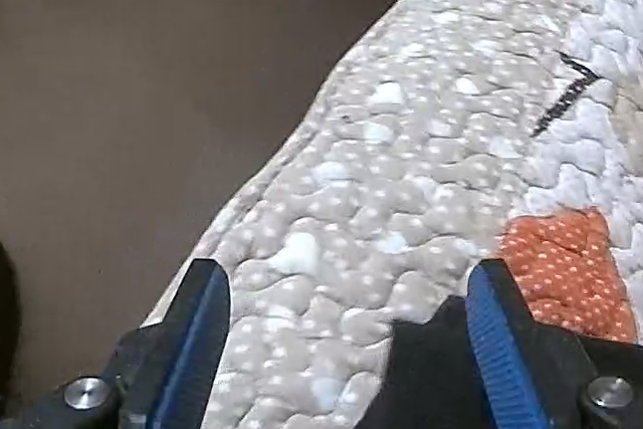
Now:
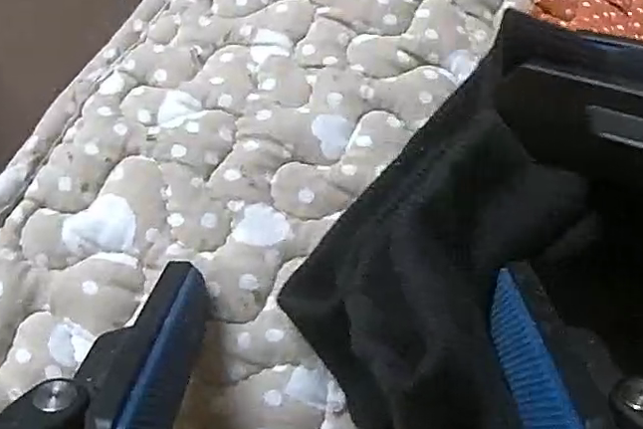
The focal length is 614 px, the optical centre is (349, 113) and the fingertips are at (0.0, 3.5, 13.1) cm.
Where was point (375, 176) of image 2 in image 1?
[359, 421]
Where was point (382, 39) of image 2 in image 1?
[367, 313]
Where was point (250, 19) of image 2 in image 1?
[264, 293]
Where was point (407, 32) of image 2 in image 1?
[386, 305]
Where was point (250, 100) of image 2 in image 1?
[266, 366]
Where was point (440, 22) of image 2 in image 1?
[414, 294]
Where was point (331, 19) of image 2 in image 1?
[327, 296]
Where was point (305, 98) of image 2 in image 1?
[307, 364]
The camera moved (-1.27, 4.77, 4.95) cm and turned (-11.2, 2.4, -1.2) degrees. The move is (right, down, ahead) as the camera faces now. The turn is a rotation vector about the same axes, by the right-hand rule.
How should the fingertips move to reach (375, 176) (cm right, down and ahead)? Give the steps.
In image 1: (359, 421)
Lens distortion: too large to triangulate
Estimated depth ≈ 14.2 cm
Right of the camera = (x - centre x) * depth / focal length = (375 - 349) * 14.2 / 614 = 0.6 cm
Down from the camera = (y - centre y) * depth / focal length = (176 - 113) * 14.2 / 614 = 1.5 cm
From the fingertips = (right, down, depth) - fingertips = (0.6, 1.5, 14.2) - (0.0, 3.5, 13.1) = (0.6, -2.0, 1.1) cm
Would closing now pinch that exact spot? no
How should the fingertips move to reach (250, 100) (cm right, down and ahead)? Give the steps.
In image 1: (266, 366)
Lens distortion: too large to triangulate
Estimated depth ≈ 15.0 cm
Right of the camera = (x - centre x) * depth / focal length = (250 - 349) * 15.0 / 614 = -2.4 cm
Down from the camera = (y - centre y) * depth / focal length = (100 - 113) * 15.0 / 614 = -0.3 cm
From the fingertips = (right, down, depth) - fingertips = (-2.4, -0.3, 15.0) - (0.0, 3.5, 13.1) = (-2.4, -3.8, 1.9) cm
Would closing now pinch that exact spot? no
